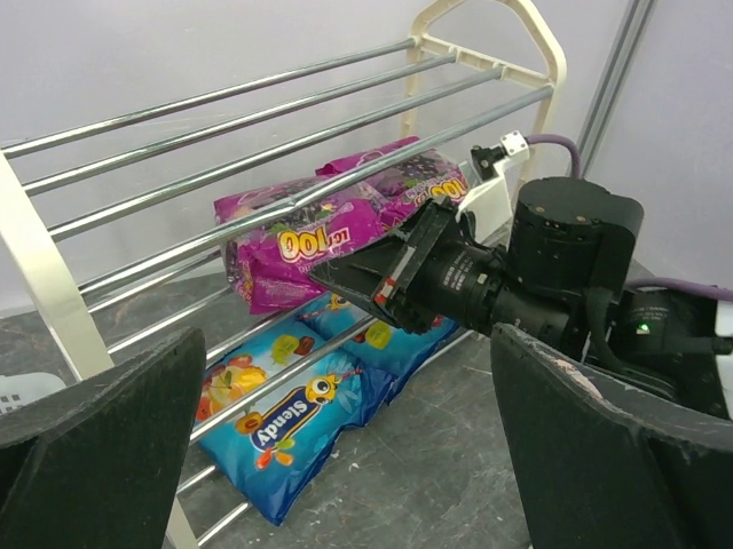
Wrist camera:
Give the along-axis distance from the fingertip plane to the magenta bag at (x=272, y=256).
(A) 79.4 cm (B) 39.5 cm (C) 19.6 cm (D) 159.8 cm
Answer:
(C) 19.6 cm
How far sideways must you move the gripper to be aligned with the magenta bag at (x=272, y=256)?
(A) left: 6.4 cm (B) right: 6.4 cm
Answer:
(A) left: 6.4 cm
